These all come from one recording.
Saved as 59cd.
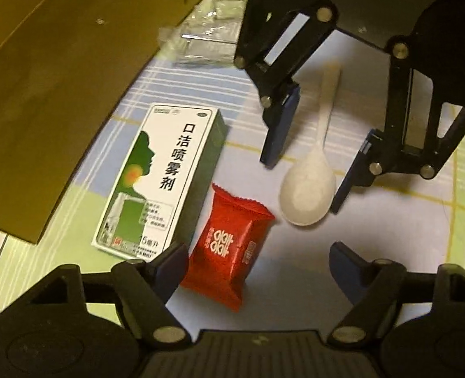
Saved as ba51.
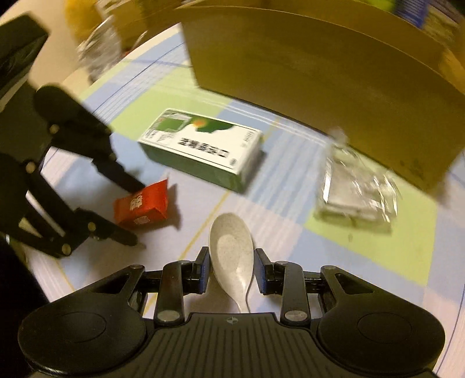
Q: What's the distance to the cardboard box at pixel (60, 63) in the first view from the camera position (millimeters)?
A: The camera's distance to the cardboard box at pixel (60, 63) in the first view comes out to 177 mm.
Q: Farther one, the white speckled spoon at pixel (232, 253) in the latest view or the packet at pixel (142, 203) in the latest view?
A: Of the white speckled spoon at pixel (232, 253) in the latest view and the packet at pixel (142, 203) in the latest view, the camera is farther from the packet.
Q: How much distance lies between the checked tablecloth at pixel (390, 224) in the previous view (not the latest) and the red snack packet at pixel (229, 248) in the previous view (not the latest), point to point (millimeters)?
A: The direct distance between the checked tablecloth at pixel (390, 224) in the previous view (not the latest) and the red snack packet at pixel (229, 248) in the previous view (not the latest) works out to 103 mm.
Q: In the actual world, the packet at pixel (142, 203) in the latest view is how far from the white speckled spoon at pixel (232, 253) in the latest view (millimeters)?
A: Measured in 3D, the distance from the packet at pixel (142, 203) in the latest view to the white speckled spoon at pixel (232, 253) in the latest view is 83 mm.
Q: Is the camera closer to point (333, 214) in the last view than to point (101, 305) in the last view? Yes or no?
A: No.
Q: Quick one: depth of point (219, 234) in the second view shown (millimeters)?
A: The image puts point (219, 234) in the second view shown at a depth of 148 mm.
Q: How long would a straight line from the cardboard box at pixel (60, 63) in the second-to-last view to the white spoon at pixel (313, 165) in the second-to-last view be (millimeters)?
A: As the crow flies, the cardboard box at pixel (60, 63) in the second-to-last view to the white spoon at pixel (313, 165) in the second-to-last view is 190 mm.
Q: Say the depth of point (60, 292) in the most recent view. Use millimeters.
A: Measured from the camera, point (60, 292) in the most recent view is 159 mm away.
